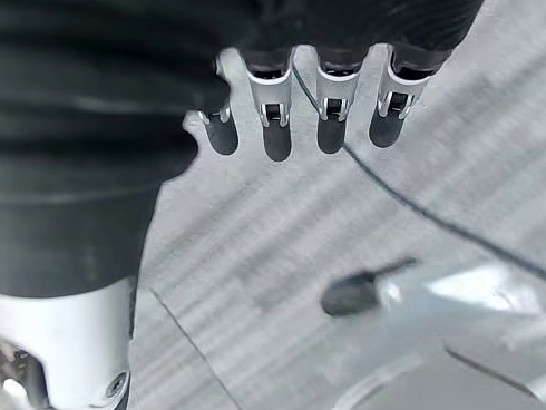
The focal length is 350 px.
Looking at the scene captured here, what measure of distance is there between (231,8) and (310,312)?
1.862ft

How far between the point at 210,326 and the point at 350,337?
24.5 cm

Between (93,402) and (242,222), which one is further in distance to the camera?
(242,222)

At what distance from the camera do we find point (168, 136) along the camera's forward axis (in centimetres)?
6.5

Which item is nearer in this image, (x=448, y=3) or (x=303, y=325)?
(x=448, y=3)

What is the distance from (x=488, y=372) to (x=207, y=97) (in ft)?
0.994

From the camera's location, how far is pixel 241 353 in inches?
24.04

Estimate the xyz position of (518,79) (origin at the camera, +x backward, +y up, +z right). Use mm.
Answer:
(-522, 175, 345)

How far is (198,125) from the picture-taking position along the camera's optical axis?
596mm

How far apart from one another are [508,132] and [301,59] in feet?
1.043

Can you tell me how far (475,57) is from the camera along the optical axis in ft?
1.745

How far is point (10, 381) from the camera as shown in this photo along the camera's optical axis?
0.077 metres

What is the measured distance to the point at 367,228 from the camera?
55.8 centimetres

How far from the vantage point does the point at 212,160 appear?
599 millimetres

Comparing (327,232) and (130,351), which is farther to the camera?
(130,351)

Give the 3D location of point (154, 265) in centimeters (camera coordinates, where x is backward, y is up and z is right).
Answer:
(-63.4, -11.1, -21.8)

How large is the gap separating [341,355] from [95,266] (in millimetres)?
586

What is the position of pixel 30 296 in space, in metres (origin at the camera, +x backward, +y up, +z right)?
(-0.061, -0.016, -0.043)

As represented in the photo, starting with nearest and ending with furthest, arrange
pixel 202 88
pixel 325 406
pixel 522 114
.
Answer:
1. pixel 202 88
2. pixel 522 114
3. pixel 325 406

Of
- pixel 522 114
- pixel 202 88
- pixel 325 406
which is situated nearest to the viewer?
pixel 202 88

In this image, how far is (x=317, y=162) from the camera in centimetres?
56.7

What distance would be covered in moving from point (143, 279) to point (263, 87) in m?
0.576

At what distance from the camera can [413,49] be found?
0.106 meters
